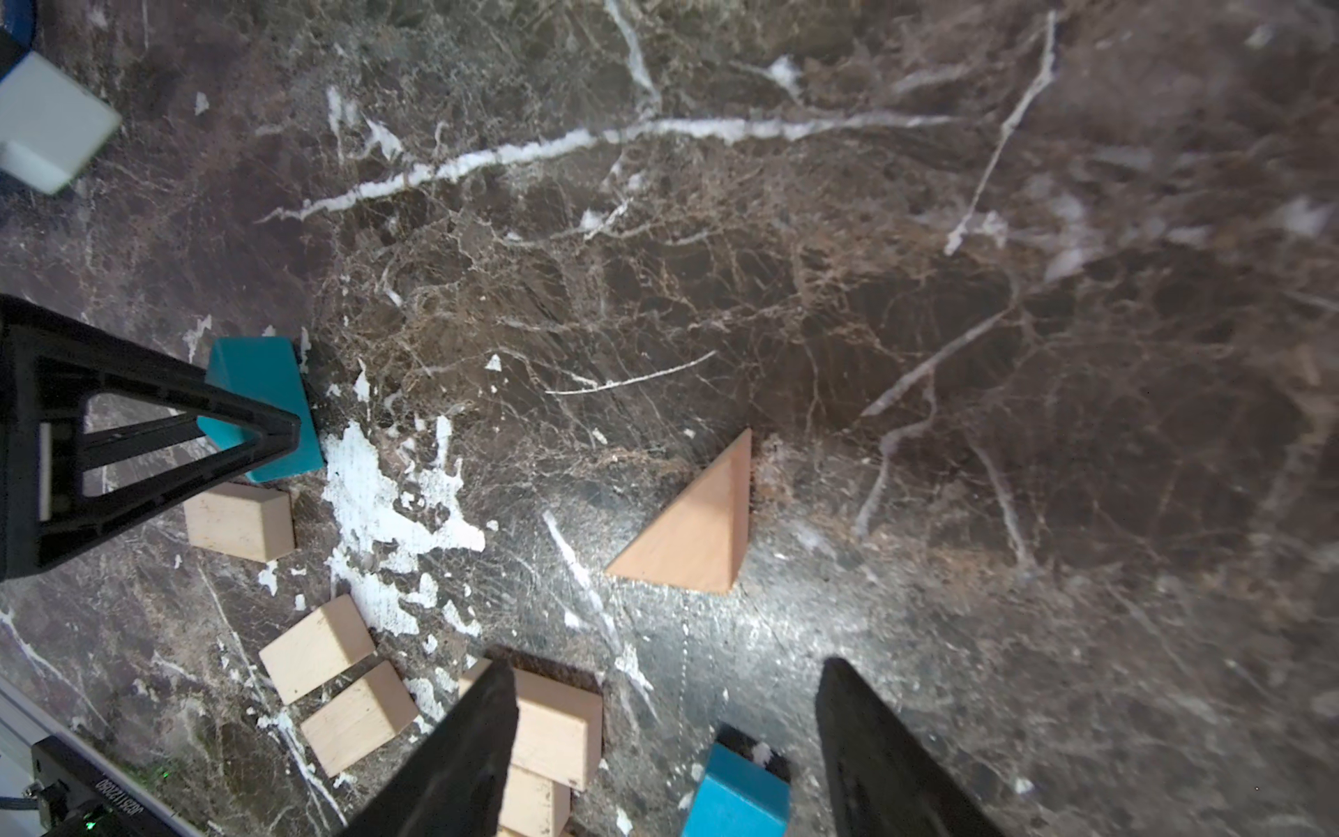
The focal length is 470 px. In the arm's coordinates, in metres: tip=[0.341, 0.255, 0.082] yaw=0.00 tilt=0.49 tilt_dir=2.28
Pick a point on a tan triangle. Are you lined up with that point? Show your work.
Tan triangle: at (685, 550)
Where the gripper would land: (715, 596)
Error right in the image ≈ -0.009 m
Error up in the image ≈ 0.011 m
Image right, in the arm's axes = (cos(yaw), sin(yaw)) = (cos(0.00), sin(0.00)) = (1.000, 0.000)
Image up, in the arm's axes = (-sin(yaw), cos(yaw)) = (0.000, 1.000)
Move = error right · image right + error up · image up = -0.009 · (1.000, 0.000) + 0.011 · (0.000, 1.000) = (-0.009, 0.011) m
New position = tip + move = (0.341, 0.255) + (-0.009, 0.011) = (0.332, 0.266) m
Length of the move = √((-0.009)² + 0.011²) = 0.014 m
Lined up (within 0.02 m)? 0.014 < 0.02, so yes
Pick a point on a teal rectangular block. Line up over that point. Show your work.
Teal rectangular block: at (741, 803)
Where the gripper would land: (715, 596)
Error right in the image ≈ 0.005 m
Error up in the image ≈ -0.075 m
Image right, in the arm's axes = (cos(yaw), sin(yaw)) = (cos(0.00), sin(0.00)) = (1.000, 0.000)
Image up, in the arm's axes = (-sin(yaw), cos(yaw)) = (0.000, 1.000)
Move = error right · image right + error up · image up = 0.005 · (1.000, 0.000) + (-0.075) · (0.000, 1.000) = (0.005, -0.075) m
New position = tip + move = (0.341, 0.255) + (0.005, -0.075) = (0.346, 0.180) m
Length of the move = √(0.005² + (-0.075)²) = 0.075 m
Lined up before the move (within 0.02 m)? 0.075 ≥ 0.02, so no
